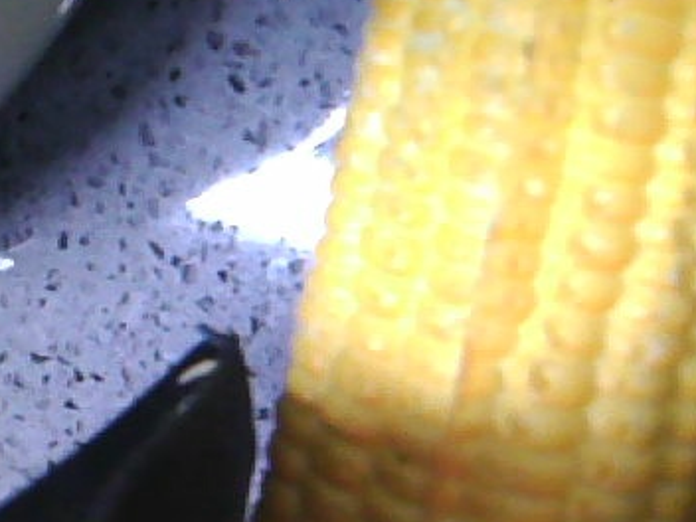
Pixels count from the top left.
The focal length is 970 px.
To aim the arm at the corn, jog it 0.3 inches to the right and 1.7 inches up.
